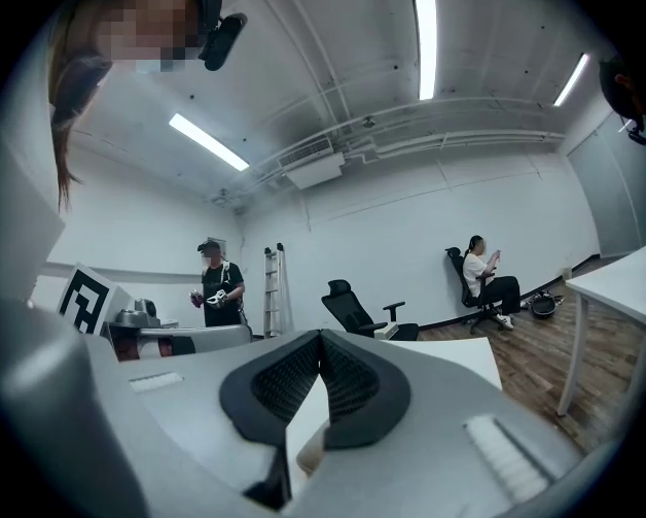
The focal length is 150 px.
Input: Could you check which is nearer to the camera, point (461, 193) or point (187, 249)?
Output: The nearer one is point (461, 193).
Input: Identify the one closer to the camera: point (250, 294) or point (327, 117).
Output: Point (327, 117), by the look of it.
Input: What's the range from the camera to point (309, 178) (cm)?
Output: Point (309, 178) sits about 240 centimeters away.
